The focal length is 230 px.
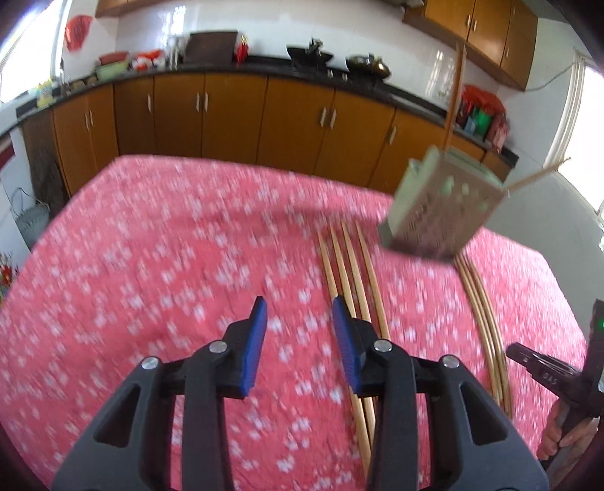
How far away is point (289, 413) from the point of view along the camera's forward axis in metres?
0.13

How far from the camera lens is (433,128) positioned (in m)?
1.14

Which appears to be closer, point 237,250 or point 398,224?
point 237,250

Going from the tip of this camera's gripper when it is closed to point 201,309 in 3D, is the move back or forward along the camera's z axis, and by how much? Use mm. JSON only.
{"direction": "forward", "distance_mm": 43}

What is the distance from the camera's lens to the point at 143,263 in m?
0.19

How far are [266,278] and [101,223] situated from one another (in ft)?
0.72

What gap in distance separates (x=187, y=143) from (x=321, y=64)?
3.269 feet

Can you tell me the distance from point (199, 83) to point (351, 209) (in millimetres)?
1292

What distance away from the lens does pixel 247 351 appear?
3.01 inches

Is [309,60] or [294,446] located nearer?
[294,446]

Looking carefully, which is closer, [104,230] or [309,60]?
[104,230]

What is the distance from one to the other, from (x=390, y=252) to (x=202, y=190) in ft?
0.84

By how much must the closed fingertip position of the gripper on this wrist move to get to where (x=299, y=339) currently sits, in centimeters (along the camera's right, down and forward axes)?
(-0.1, 4.0, 4.5)

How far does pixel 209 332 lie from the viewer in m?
0.16

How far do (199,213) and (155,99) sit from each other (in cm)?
142.6

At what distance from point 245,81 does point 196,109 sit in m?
0.35

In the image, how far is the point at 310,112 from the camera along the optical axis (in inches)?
45.35

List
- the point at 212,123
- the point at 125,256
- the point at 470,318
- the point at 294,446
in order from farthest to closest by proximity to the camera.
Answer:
the point at 212,123
the point at 470,318
the point at 125,256
the point at 294,446

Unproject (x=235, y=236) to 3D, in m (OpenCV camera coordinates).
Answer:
(-0.069, -0.011, 0.241)

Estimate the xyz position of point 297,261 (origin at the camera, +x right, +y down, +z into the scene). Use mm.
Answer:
(-3, 15, 235)

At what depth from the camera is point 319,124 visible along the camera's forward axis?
1.20m

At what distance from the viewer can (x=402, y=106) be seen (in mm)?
1072

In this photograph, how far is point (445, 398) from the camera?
51 millimetres

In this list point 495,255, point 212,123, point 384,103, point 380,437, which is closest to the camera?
point 380,437

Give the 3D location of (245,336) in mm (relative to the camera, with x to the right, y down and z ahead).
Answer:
(-22, 35, 84)

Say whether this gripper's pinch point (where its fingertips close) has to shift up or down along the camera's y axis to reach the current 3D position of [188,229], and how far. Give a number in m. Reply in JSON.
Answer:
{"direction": "up", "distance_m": 0.054}

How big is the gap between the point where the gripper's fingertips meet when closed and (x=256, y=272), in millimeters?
94
